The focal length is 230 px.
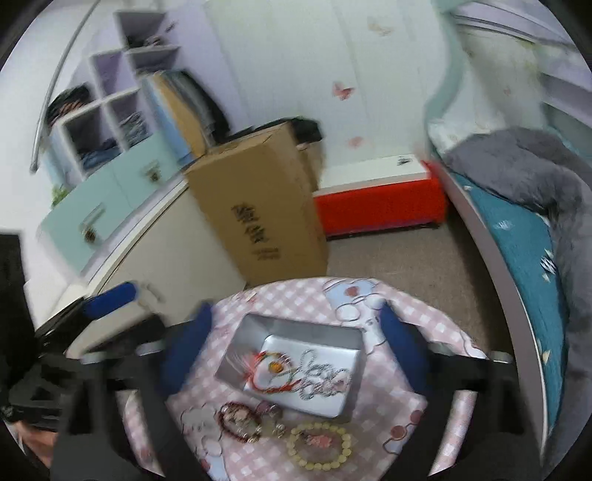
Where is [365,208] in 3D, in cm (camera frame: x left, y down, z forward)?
(-39.3, -18.5, 124.1)

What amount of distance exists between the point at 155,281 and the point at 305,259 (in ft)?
2.266

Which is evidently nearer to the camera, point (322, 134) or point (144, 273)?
point (144, 273)

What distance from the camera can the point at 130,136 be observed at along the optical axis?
0.767 m

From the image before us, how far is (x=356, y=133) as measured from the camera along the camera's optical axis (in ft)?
4.244

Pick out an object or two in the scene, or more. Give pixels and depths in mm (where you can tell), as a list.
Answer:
- dark red bead bracelet (237, 422)
- tray (296, 326): 244 mm
- red cord bracelet (276, 369)
- cream bead bracelet (320, 448)
- tall cardboard box (259, 215): 965 mm

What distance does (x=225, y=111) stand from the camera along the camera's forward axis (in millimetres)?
1232

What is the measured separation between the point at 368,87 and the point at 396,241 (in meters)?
0.951

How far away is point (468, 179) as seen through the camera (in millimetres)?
832

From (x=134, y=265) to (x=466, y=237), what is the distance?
1674mm

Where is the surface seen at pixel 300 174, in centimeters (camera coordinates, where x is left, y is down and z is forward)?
(-2.6, -31.5, 105.0)

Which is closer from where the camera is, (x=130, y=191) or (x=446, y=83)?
(x=130, y=191)

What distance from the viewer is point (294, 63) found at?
1.053 metres

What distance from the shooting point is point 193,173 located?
868 mm

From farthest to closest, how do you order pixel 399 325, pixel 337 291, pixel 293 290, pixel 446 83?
1. pixel 446 83
2. pixel 293 290
3. pixel 337 291
4. pixel 399 325

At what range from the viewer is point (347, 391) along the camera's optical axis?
157 millimetres

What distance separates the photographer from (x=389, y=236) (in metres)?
1.339

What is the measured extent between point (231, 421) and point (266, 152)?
77.3 cm
